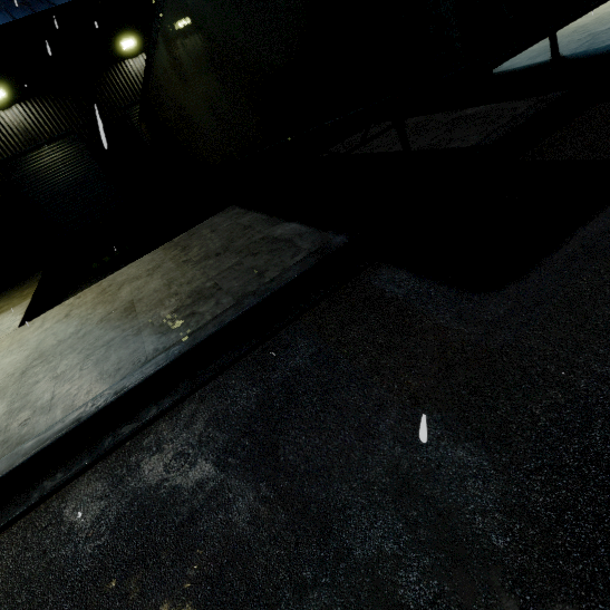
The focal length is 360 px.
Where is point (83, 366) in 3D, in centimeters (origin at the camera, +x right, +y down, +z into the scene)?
(-303, 82, 497)

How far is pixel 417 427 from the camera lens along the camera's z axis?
8.40ft

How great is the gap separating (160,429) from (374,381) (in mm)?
2223

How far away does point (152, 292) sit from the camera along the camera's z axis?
6.23 metres

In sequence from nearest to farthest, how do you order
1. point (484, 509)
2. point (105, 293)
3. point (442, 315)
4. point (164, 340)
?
point (484, 509) < point (442, 315) < point (164, 340) < point (105, 293)

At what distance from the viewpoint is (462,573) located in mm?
1856

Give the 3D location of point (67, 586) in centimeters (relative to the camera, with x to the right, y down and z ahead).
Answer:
(-172, 203, 273)

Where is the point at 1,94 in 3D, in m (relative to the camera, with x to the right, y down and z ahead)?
(-10.70, -7.46, 12.35)

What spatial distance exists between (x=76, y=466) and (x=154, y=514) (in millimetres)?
1310

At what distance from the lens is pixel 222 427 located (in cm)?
335

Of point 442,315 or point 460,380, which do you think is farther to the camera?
point 442,315

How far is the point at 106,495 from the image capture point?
327cm

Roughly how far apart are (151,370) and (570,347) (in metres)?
3.97

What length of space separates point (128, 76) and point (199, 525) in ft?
55.3

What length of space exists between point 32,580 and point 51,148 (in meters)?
15.8

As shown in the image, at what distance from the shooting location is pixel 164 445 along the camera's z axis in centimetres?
348

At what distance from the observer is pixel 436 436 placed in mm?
2454

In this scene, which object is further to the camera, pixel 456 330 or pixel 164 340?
pixel 164 340

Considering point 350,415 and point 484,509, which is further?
point 350,415

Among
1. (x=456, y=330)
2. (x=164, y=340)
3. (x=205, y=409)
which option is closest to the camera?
(x=456, y=330)

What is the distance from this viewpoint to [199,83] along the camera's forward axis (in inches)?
242

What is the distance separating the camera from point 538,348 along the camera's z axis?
2.65 metres

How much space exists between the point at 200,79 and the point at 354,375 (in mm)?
5796
